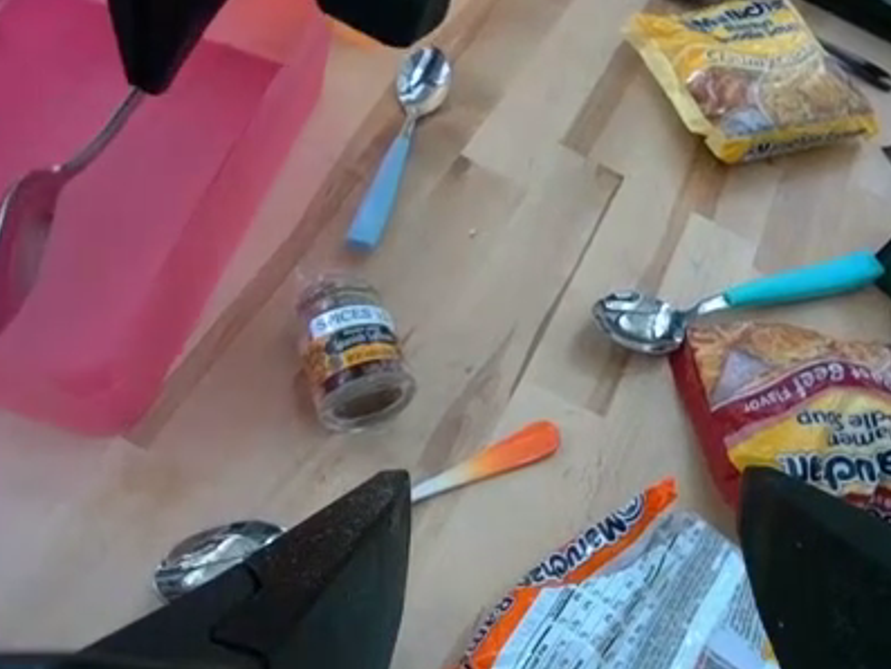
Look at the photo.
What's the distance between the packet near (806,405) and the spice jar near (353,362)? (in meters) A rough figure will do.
The distance is about 0.20 m.
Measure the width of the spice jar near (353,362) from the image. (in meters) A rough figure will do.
Maybe 0.04 m.
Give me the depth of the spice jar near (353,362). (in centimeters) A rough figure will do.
I'd estimate 28 cm.
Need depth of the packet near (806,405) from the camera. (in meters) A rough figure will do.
About 0.32 m from the camera.
